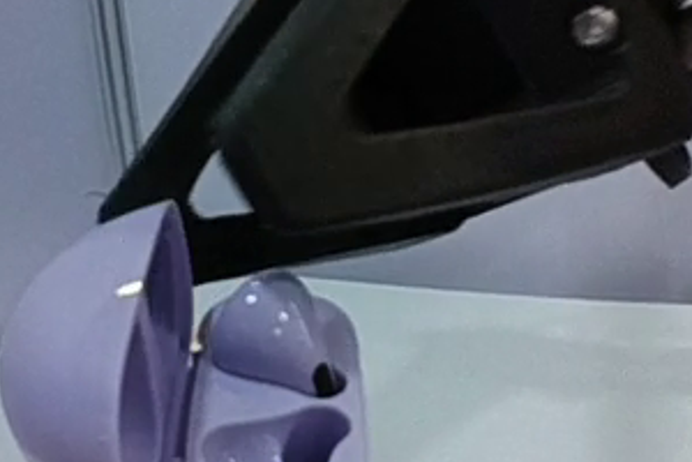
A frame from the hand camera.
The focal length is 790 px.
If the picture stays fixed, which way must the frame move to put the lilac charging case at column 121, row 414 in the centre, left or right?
left
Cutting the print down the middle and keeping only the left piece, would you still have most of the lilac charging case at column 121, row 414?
yes
